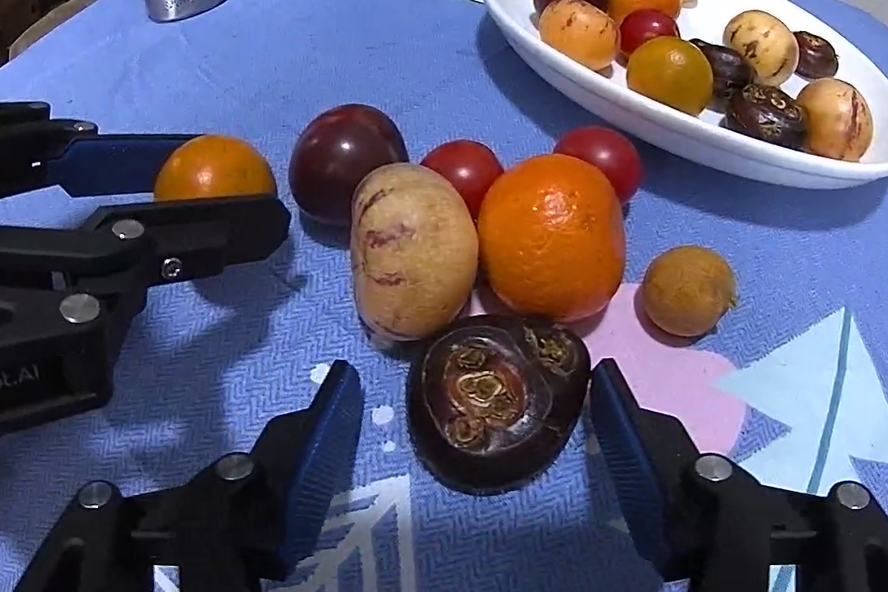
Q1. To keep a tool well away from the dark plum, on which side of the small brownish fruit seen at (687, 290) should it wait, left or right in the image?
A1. right

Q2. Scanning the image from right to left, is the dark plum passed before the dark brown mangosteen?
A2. no

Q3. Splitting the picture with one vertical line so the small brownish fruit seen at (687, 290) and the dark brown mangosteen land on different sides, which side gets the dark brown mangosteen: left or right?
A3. left

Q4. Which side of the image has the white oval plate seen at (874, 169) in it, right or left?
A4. right

